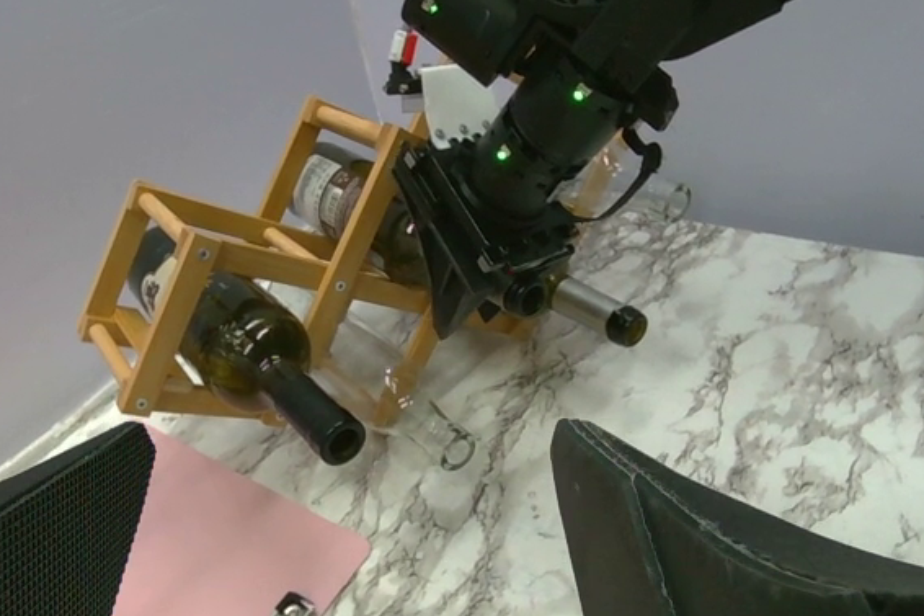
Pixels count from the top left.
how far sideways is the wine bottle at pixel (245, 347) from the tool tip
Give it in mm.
76 mm left
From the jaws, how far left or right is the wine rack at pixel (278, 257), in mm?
60 mm left
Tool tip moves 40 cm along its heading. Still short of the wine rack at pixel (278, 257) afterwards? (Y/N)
N
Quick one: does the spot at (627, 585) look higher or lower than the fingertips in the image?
Lower
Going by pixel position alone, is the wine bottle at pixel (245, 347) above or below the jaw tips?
Above
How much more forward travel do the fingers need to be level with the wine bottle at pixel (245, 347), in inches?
About 7.8 in
